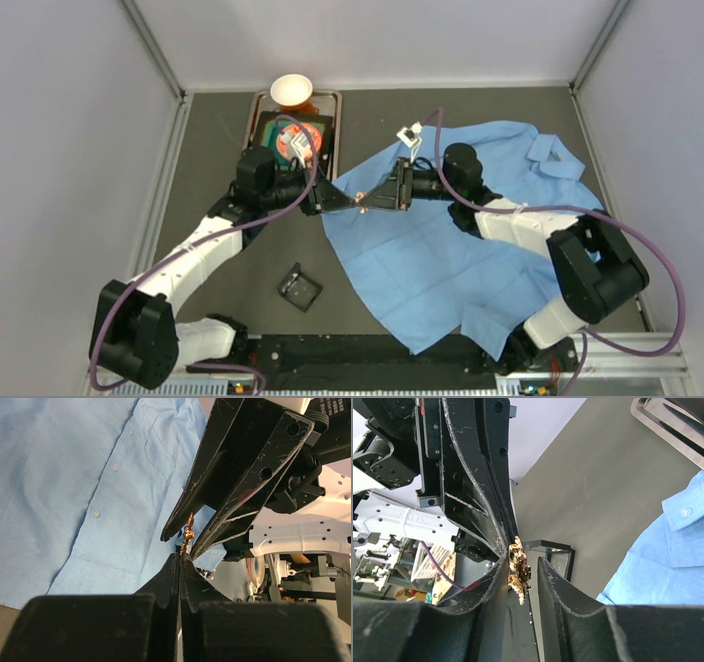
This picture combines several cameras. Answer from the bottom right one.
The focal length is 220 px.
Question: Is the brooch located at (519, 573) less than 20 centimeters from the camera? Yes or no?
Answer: yes

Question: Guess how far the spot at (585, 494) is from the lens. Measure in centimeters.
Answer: The camera is 41.9 centimeters from the spot at (585, 494).

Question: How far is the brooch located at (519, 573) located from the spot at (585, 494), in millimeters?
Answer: About 323 millimeters, straight-line.

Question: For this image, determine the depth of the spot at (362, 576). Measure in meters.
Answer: 2.673 meters, roughly.

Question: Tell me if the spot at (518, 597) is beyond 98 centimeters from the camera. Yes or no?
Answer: no

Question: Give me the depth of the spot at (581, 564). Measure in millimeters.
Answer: Maybe 363 millimeters.

